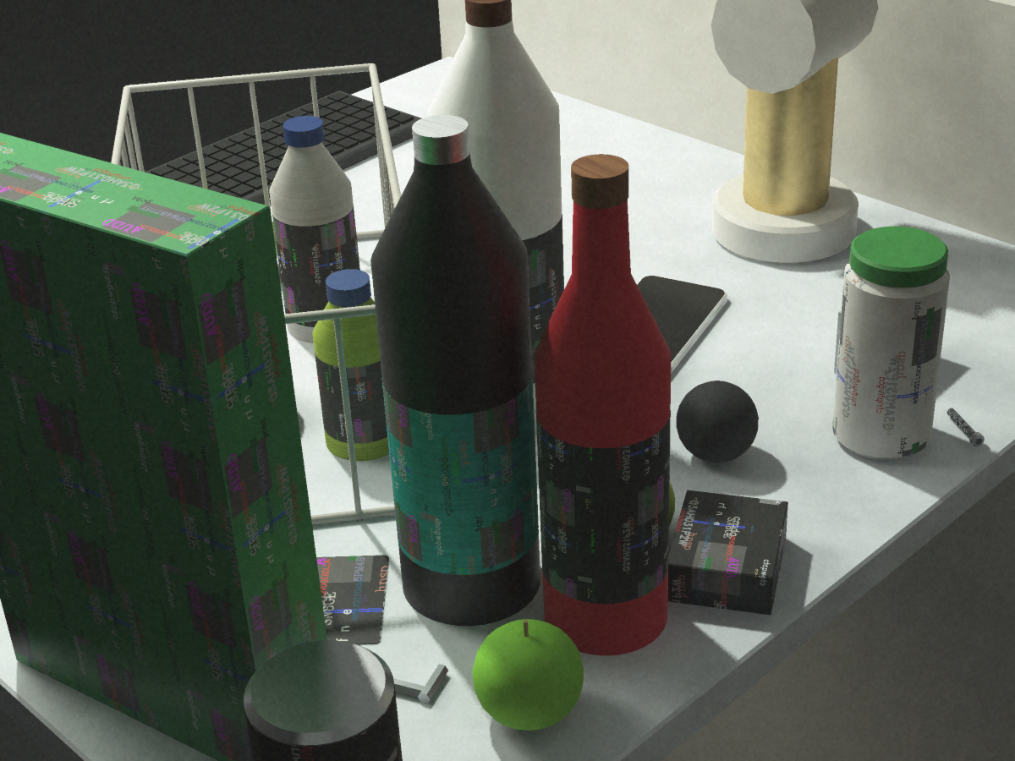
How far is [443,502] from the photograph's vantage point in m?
0.948

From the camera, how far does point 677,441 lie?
1.155m

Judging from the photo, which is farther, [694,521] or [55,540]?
[694,521]

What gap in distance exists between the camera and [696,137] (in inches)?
62.90

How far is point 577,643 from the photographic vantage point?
969 millimetres

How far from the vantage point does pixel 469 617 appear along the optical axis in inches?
39.07

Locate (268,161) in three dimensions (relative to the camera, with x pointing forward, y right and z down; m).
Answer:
(1.559, -0.229, -0.211)

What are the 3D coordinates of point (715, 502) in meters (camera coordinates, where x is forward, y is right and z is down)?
(1.042, 0.133, 0.078)

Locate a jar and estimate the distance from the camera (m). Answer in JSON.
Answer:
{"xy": [891, 342], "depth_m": 1.069}

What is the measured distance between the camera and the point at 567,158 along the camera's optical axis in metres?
1.573

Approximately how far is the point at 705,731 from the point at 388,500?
1.000 m

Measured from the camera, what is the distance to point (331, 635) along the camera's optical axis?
993 mm

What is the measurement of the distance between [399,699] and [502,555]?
0.104m

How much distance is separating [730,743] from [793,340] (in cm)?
84.1

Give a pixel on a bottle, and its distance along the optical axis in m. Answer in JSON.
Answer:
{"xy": [458, 388], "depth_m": 0.904}

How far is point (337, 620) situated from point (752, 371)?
40.0 cm

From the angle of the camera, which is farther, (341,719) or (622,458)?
(622,458)

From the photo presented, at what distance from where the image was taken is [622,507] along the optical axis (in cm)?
91.1

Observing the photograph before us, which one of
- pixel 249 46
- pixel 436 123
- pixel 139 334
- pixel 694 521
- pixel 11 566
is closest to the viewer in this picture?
pixel 139 334
